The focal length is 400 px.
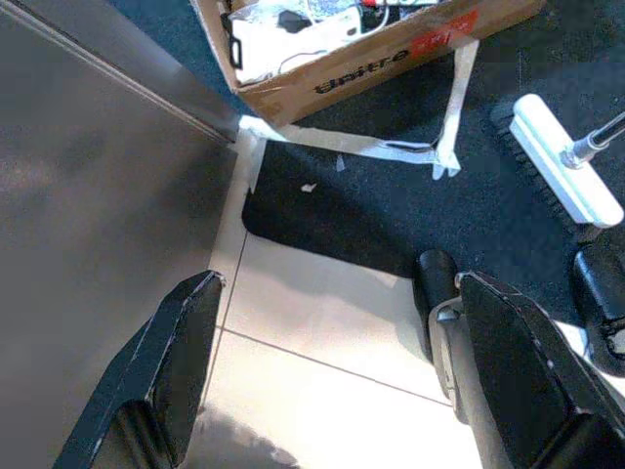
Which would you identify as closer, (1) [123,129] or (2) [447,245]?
(1) [123,129]

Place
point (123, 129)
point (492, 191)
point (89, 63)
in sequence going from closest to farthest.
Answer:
point (89, 63) < point (123, 129) < point (492, 191)

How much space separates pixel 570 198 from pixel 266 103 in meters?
0.436

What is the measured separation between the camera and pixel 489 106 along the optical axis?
618mm

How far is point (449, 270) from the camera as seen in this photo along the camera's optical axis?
23.46 inches

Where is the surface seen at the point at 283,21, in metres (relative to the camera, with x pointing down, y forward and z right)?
(-0.302, 0.570, -0.045)

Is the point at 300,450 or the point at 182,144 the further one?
the point at 300,450

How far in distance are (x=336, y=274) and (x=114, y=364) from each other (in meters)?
0.613

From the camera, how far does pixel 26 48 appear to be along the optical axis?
0.310 metres

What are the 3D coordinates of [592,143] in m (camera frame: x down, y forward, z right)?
(-0.103, 0.465, 0.327)

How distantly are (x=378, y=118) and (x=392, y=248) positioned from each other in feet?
0.706

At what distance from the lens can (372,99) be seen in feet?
2.155

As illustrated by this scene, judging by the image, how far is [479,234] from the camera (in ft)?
2.035

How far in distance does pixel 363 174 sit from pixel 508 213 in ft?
0.765

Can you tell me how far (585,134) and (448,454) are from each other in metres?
0.535

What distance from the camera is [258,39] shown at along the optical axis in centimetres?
56.0

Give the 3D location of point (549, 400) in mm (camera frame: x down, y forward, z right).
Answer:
(30, 69, 41)

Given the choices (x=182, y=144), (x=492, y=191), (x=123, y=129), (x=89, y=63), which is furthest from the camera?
(x=492, y=191)

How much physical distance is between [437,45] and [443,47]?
2.3cm

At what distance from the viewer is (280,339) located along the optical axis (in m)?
0.698

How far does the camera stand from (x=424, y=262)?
0.611 metres

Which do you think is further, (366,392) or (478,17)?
(366,392)

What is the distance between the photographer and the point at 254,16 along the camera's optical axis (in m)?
0.576
